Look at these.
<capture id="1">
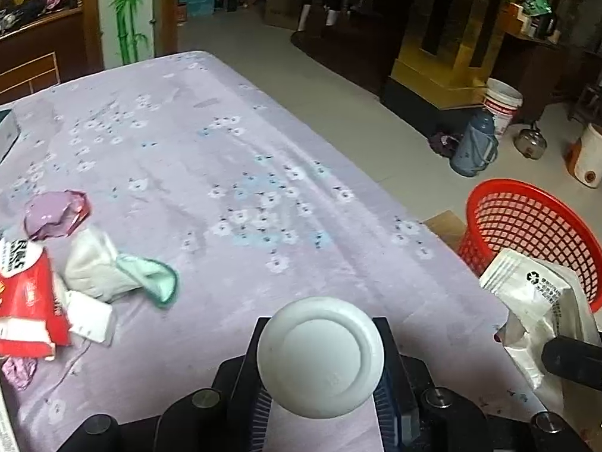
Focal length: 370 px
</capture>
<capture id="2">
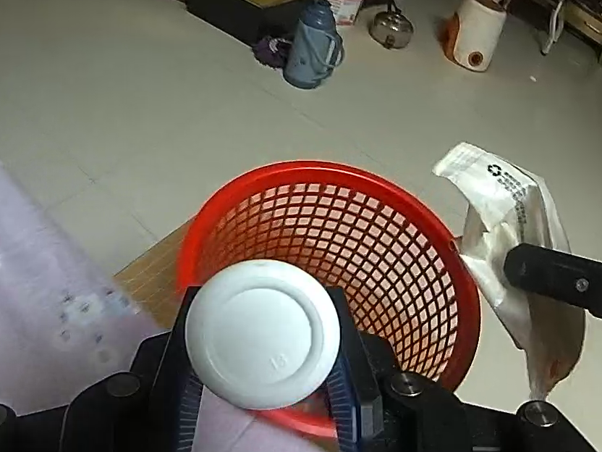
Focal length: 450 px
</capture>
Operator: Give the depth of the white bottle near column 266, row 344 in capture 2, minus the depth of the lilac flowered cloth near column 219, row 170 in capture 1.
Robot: -33.6 centimetres
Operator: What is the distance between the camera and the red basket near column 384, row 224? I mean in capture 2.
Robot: 36.0 centimetres
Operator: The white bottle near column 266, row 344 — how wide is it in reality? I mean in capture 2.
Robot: 2.8 centimetres
